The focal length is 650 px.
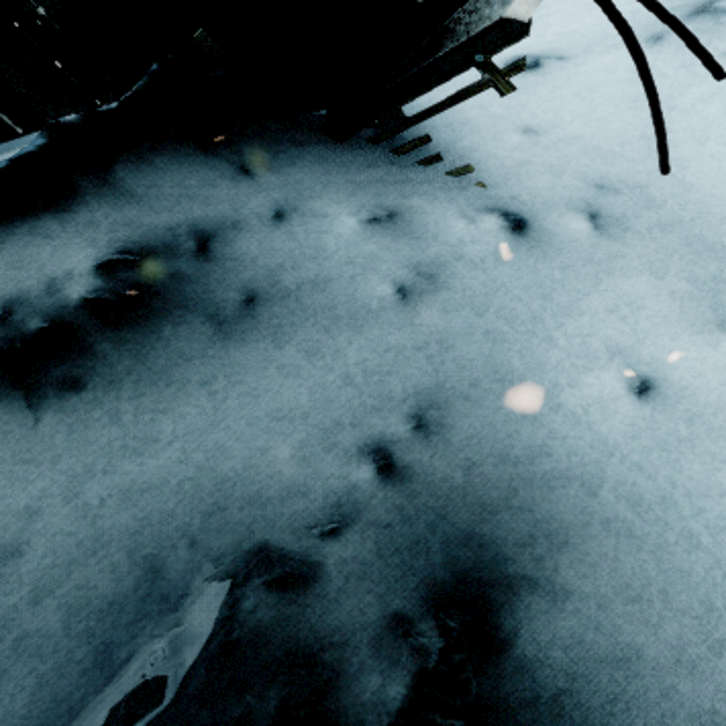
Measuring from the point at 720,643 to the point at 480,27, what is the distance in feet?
3.94

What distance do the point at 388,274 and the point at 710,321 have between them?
0.72 m

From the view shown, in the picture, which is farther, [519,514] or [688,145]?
[688,145]

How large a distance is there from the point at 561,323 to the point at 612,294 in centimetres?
17

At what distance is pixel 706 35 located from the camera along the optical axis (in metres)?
2.35

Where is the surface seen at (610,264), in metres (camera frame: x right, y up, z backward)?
(0.61, 0.26, -1.74)

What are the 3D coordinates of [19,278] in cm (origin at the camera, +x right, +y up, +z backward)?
(-77, 19, -136)

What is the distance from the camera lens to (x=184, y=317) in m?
1.43

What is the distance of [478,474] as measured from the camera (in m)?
1.30

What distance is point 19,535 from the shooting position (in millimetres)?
1072

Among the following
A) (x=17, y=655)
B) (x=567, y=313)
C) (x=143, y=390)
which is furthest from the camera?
(x=567, y=313)

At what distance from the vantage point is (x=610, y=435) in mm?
1412

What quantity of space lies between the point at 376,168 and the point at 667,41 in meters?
1.26

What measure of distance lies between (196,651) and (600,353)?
1.07 m

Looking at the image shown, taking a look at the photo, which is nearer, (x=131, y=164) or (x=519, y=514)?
(x=519, y=514)

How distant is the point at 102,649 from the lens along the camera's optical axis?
91 centimetres

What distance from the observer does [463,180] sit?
6.43ft

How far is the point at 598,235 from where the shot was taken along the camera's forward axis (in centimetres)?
181

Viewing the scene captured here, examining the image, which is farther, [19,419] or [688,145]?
[688,145]

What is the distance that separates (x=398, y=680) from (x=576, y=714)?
0.30 metres

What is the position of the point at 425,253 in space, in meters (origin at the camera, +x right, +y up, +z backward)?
(0.15, 0.29, -1.69)

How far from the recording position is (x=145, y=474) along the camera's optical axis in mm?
1195

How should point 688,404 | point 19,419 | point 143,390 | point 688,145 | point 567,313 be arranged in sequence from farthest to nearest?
point 688,145
point 567,313
point 688,404
point 143,390
point 19,419
